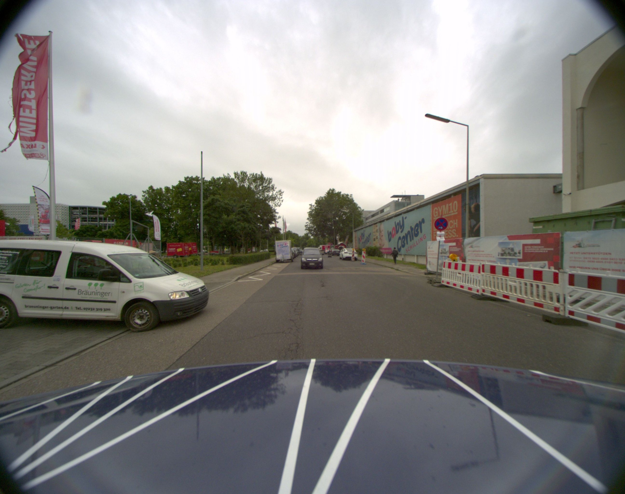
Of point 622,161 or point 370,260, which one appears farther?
point 370,260

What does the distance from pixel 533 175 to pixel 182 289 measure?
24.9 metres

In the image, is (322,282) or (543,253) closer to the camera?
(543,253)

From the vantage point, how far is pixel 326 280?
35.7 feet

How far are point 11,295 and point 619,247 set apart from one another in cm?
1296

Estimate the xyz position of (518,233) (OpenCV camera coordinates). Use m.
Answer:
(16.23, -1.28, 17.36)

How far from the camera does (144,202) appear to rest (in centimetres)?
7500

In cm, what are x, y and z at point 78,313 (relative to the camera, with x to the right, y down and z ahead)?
(-463, 126, 433)

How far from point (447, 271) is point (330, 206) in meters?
65.3

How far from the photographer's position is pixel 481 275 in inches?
264

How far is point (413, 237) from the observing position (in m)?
29.8

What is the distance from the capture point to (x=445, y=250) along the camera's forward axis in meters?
11.2

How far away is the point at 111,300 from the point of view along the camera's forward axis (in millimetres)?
4361

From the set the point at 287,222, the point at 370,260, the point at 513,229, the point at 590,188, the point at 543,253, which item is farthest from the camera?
the point at 287,222

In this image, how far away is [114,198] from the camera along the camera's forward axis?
64.4 metres

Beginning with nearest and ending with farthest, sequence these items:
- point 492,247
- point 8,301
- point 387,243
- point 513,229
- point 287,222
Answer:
point 8,301 → point 492,247 → point 513,229 → point 387,243 → point 287,222

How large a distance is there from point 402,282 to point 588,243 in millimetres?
6054

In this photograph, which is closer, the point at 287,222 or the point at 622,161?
the point at 622,161

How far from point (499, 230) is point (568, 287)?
16234 mm

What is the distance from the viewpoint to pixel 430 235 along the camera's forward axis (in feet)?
84.6

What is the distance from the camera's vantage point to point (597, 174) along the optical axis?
38.1 ft

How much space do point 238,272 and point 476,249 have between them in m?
13.8

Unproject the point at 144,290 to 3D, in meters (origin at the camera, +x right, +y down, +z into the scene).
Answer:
(-3.52, 0.85, 4.55)
